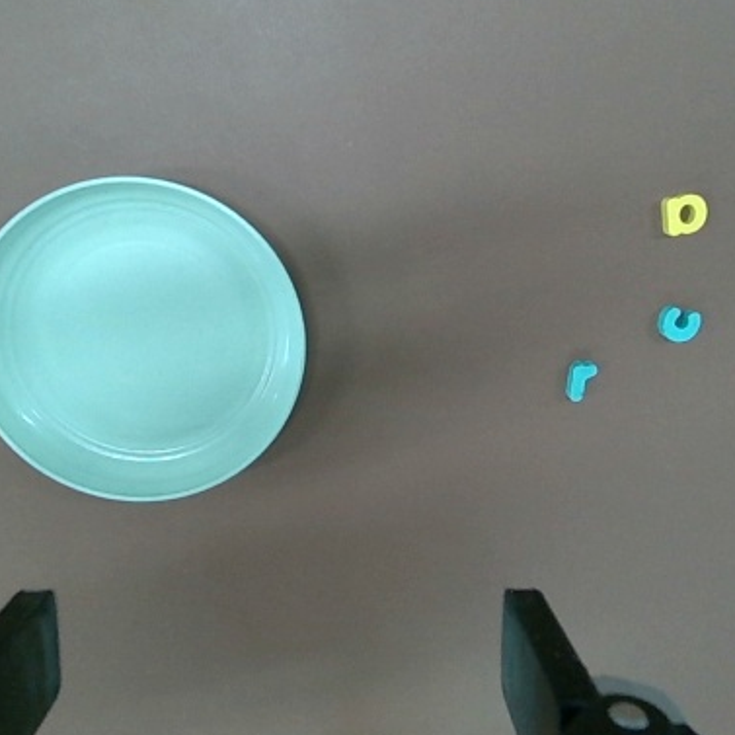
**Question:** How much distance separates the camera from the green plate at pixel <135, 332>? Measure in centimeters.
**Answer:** Close to 45.8 cm.

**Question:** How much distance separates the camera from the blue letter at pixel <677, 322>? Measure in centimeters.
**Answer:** Close to 48.2 cm.

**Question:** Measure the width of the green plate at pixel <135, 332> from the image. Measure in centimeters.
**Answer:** Probably around 19.7 cm.

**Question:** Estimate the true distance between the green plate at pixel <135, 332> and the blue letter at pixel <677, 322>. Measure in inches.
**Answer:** My estimate is 13.4 in.

